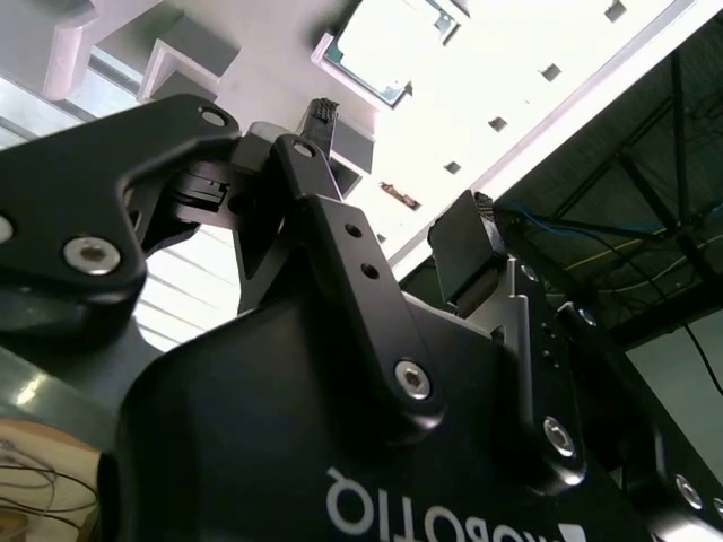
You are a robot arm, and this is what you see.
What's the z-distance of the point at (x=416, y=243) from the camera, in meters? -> 0.346 meters.
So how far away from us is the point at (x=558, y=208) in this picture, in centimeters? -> 121.1 centimeters, roughly.
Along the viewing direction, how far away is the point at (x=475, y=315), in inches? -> The depth is 4.9 inches.
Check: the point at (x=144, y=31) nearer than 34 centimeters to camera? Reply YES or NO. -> YES
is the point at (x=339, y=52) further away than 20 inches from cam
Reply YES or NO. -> NO
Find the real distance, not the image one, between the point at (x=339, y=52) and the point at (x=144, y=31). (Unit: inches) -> Straight line: 4.3 inches.
